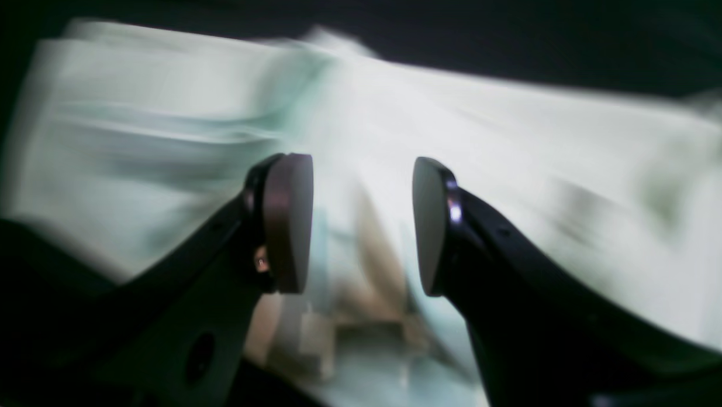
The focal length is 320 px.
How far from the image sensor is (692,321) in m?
0.153

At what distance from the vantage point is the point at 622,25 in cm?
17.8

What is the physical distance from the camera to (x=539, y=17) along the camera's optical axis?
186mm

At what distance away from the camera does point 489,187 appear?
177mm

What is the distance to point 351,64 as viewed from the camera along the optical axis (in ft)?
0.656

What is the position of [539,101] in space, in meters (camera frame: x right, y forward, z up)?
(0.100, 0.180, 0.057)

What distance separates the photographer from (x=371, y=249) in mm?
183

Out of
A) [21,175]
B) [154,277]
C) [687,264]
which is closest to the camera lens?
[154,277]

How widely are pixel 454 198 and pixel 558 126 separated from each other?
0.132 m

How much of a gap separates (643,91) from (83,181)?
1.157ft

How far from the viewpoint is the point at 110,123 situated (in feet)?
0.730

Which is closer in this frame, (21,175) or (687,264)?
(687,264)

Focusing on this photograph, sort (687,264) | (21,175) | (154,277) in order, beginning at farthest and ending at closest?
(21,175), (687,264), (154,277)

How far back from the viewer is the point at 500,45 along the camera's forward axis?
18.7 cm

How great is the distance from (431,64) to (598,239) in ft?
0.433

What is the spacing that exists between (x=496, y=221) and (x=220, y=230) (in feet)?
0.225

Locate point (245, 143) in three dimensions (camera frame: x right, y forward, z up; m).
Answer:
(-0.074, 0.204, 0.038)

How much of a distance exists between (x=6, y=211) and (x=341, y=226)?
253 mm

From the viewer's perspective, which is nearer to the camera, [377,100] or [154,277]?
[154,277]

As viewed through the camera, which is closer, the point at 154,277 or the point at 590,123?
the point at 154,277

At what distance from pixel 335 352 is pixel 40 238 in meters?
0.224

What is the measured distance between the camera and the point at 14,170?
0.765 feet

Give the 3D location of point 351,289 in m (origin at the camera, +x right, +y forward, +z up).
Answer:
(-0.006, 0.182, -0.049)
